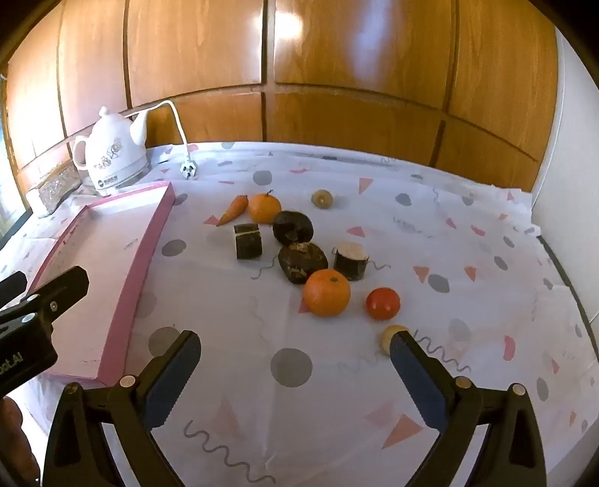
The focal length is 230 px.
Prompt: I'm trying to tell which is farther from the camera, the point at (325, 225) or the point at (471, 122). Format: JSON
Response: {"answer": "point at (471, 122)"}

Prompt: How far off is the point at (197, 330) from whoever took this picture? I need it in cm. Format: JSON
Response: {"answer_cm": 16.7}

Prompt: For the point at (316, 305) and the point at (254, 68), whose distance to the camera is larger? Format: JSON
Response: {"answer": "point at (254, 68)"}

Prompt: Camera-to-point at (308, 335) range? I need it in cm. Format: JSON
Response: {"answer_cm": 17.5}

